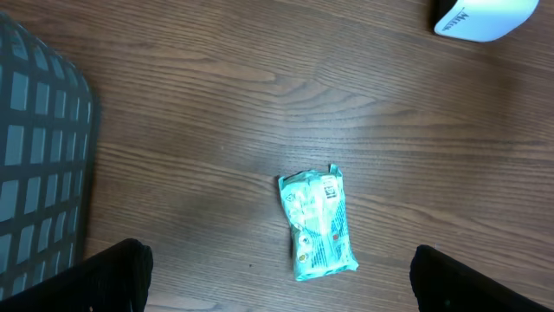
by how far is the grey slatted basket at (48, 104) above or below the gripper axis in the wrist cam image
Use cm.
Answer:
Up 1.4 cm
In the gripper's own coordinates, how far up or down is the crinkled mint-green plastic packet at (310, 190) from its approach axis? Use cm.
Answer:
Down 10.3 cm
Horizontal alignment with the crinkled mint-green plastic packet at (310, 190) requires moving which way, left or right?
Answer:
Right
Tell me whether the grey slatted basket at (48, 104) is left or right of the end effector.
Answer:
Left
